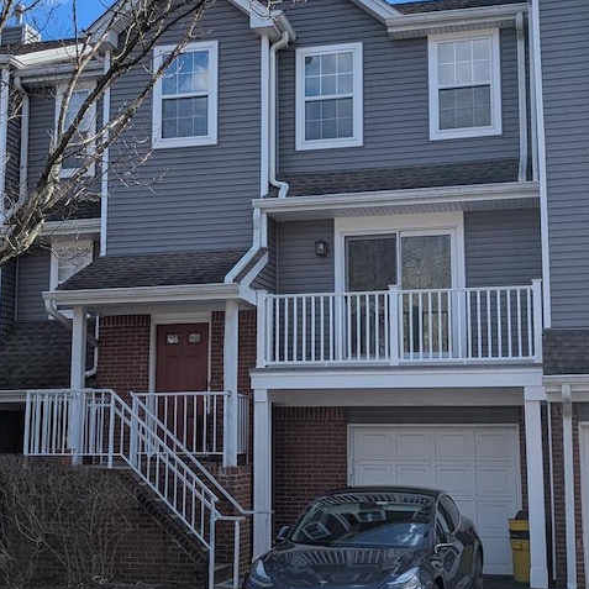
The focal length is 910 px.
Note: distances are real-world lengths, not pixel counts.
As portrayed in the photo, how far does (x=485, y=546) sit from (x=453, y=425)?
1.76 meters

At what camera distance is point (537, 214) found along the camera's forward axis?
43.3ft

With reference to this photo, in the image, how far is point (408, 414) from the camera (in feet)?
44.5

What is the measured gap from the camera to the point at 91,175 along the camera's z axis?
15.3m

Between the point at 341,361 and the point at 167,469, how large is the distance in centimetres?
279

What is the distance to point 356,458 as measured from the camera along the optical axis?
1375 cm

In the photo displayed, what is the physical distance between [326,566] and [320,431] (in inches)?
214

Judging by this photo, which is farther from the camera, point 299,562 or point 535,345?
point 535,345

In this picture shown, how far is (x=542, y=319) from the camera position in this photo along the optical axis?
12041 mm

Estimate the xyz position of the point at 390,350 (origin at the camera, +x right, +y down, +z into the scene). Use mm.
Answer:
(1300, 750, 12301)

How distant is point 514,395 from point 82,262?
24.7ft

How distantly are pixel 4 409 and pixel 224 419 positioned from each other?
4.44 metres

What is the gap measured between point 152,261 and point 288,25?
4.26 m

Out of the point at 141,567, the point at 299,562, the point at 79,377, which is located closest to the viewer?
the point at 299,562

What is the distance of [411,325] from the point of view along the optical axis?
41.5 ft

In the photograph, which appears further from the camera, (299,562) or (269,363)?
(269,363)

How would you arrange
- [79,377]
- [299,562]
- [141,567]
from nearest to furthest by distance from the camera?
1. [299,562]
2. [141,567]
3. [79,377]

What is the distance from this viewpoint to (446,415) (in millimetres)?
13411

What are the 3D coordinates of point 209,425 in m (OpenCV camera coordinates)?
(-1.25, 1.92, 13.37)

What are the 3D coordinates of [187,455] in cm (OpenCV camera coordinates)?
(-140, 209, 1184)

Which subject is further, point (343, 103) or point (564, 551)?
point (343, 103)

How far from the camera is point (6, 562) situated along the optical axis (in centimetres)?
987

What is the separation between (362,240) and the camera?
13982 millimetres
